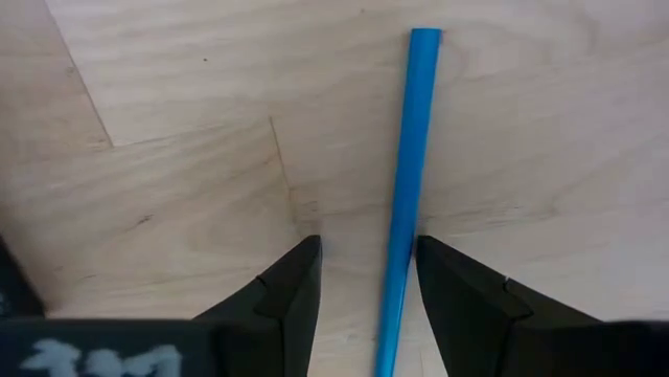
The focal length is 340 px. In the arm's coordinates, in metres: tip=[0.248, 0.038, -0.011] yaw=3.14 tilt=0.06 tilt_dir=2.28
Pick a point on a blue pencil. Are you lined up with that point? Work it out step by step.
Blue pencil: pixel (409, 189)
Spot straight below the gripper: (368, 247)
Offset right in the image ≈ 0.011 m
Offset up in the image ≈ 0.022 m
Image right, in the arm's axes = (cos(yaw), sin(yaw)) = (cos(3.14), sin(3.14)) = (-1.000, 0.002)
Image up, in the arm's axes = (-sin(yaw), cos(yaw)) = (-0.002, -1.000)
Move = offset right × image right + offset up × image up = 0.011 × (-1.000, 0.002) + 0.022 × (-0.002, -1.000) = (-0.011, -0.022) m
New position = tip + move = (0.248, 0.038) + (-0.011, -0.022) = (0.237, 0.016) m
Distance to move = √((-0.011)² + (-0.022)²) = 0.025 m
Lined up (within 0.02 m)? 0.025 ≥ 0.02, so no
